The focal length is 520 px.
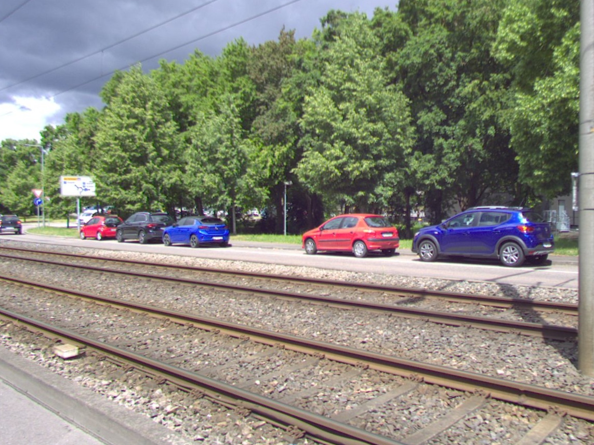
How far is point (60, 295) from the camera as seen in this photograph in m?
11.1

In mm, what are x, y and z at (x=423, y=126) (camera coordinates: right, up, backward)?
(6631, 4859, -26494)

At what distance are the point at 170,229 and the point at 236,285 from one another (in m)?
14.9

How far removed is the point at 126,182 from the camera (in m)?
35.3

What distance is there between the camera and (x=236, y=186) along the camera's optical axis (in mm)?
29259

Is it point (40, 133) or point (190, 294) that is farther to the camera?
point (40, 133)

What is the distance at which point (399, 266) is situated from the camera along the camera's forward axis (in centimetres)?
1451

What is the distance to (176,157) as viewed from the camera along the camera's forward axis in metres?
37.5

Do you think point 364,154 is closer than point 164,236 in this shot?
Yes

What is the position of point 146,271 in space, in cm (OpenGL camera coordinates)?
(-424, -137, -1537)

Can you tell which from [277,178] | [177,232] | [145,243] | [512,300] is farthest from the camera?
[277,178]

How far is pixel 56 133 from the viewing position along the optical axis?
199ft

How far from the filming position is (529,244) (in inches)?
497

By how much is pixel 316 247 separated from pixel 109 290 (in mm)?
8218

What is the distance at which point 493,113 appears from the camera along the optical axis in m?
23.9

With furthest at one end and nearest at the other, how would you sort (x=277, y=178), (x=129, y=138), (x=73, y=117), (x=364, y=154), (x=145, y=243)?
(x=73, y=117) > (x=277, y=178) > (x=129, y=138) > (x=145, y=243) > (x=364, y=154)

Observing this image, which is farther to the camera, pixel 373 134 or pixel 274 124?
pixel 274 124

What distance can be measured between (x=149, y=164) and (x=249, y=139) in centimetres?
656

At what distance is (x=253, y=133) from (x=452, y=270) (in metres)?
24.7

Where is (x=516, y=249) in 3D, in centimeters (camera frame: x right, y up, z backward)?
(566, -68, -1287)

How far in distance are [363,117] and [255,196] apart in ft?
48.0

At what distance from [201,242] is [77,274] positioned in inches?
356

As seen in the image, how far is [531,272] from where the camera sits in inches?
467
